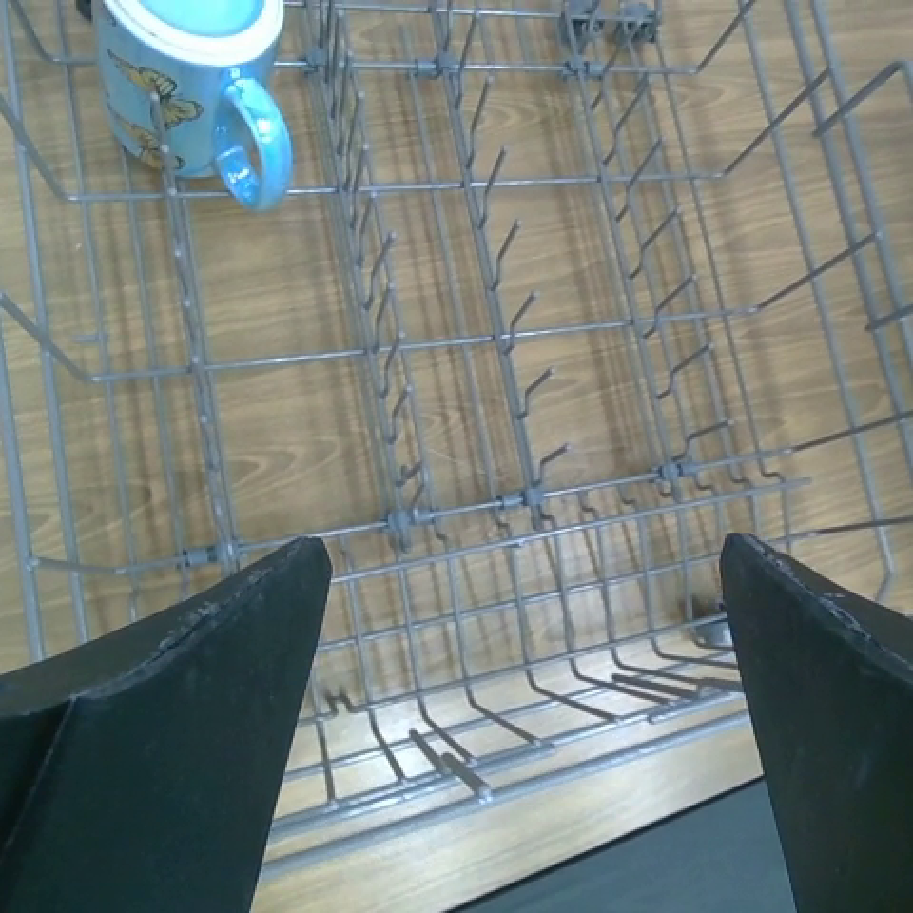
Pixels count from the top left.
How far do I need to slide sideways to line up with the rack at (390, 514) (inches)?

3.2 to the left

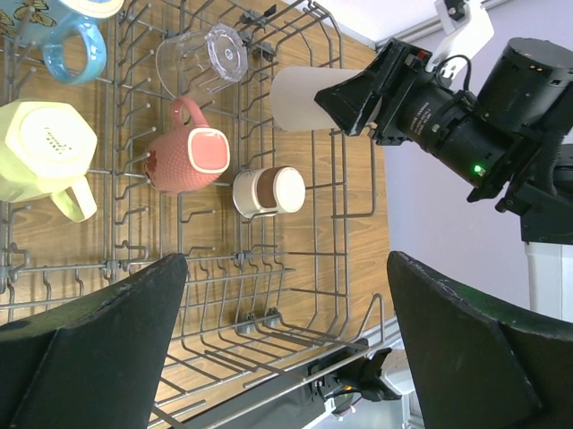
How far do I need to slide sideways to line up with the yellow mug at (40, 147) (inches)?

7.1 to the left

